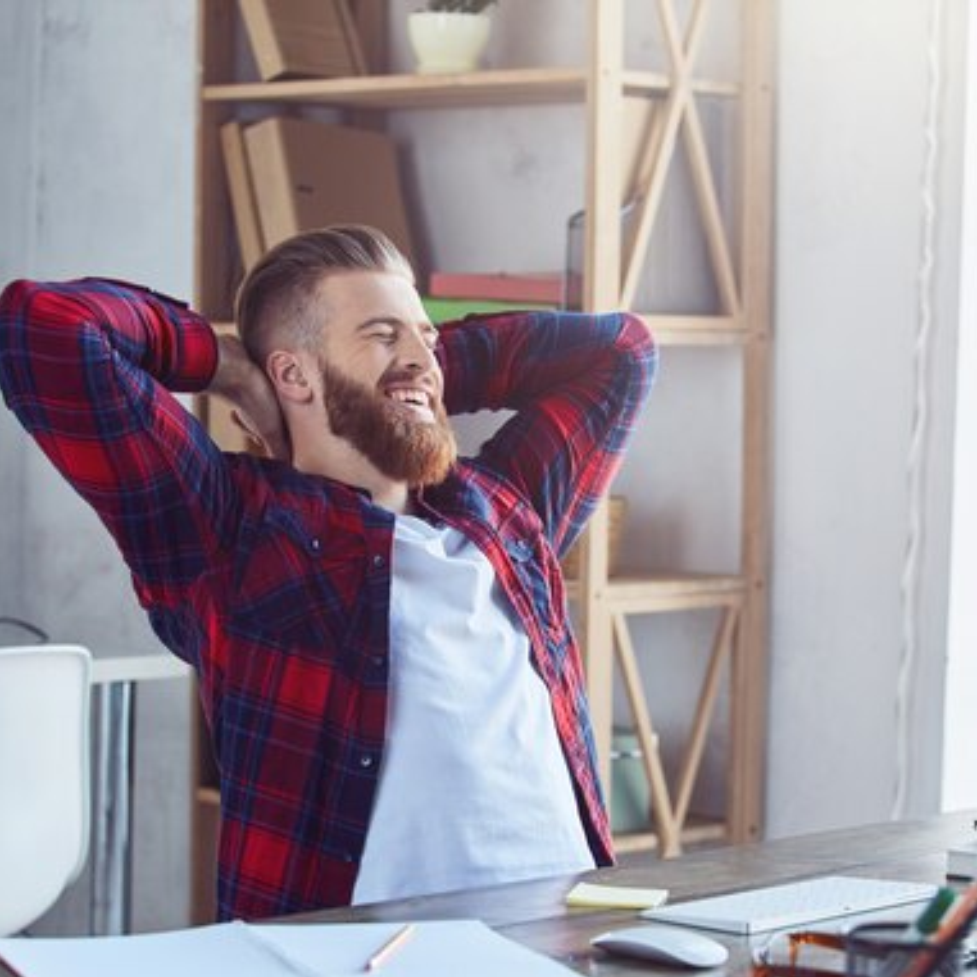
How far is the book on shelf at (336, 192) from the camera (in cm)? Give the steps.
Opposite edges: (251, 186), (402, 186)
Real size ~ 24.2 cm
Size in the image = 402 - 251 = 151 px
Focal length ~ 2510 px
Depth = focal length * real size / size in the image = 2510 * 24.2 / 151 = 402.3 cm
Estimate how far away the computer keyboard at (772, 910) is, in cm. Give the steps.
Opposite edges: (644, 915), (934, 886)
Real size ~ 23.5 cm
Size in the image = sqrt((934 - 644)**2 + (915 - 886)**2) = 291 px
Depth = focal length * real size / size in the image = 2510 * 23.5 / 291 = 202.7 cm
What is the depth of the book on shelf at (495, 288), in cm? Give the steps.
Opposite edges: (429, 282), (563, 290)
Real size ~ 20.5 cm
Size in the image = sqrt((563 - 429)**2 + (290 - 282)**2) = 134 px
Depth = focal length * real size / size in the image = 2510 * 20.5 / 134 = 384.0 cm
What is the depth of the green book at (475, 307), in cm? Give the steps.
Opposite edges: (425, 309), (555, 309)
Real size ~ 19.8 cm
Size in the image = 555 - 425 = 130 px
Depth = focal length * real size / size in the image = 2510 * 19.8 / 130 = 382.3 cm
